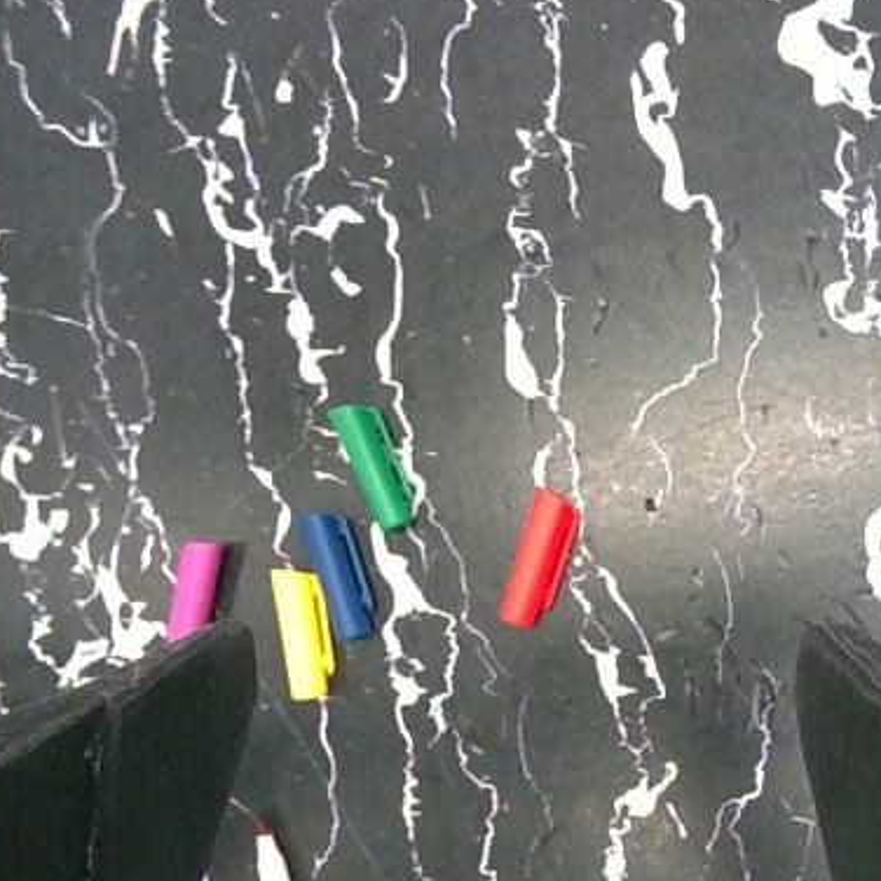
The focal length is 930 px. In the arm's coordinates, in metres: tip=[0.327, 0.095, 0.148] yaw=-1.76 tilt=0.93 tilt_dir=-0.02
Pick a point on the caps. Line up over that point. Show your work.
Caps: pixel (537, 558)
Spot straight below the gripper: (630, 604)
Gap right in the picture: about -0.026 m
Gap up in the picture: about 0.013 m
Picture right, in the arm's axes = (cos(yaw), sin(yaw)) = (cos(-1.76), sin(-1.76)) = (-0.188, -0.982)
Picture up, in the arm's axes = (-sin(yaw), cos(yaw)) = (0.982, -0.188)
Move = gap right * picture right + gap up * picture up = -0.026 * (-0.188, -0.982) + 0.013 * (0.982, -0.188) = (0.018, 0.023) m
Goal = tip + move = (0.327, 0.095) + (0.018, 0.023) = (0.345, 0.118) m
Distance to move = sqrt(0.018^2 + 0.023^2) = 0.029 m
Lined up before the move (within 0.02 m)? 0.029 >= 0.02, so no
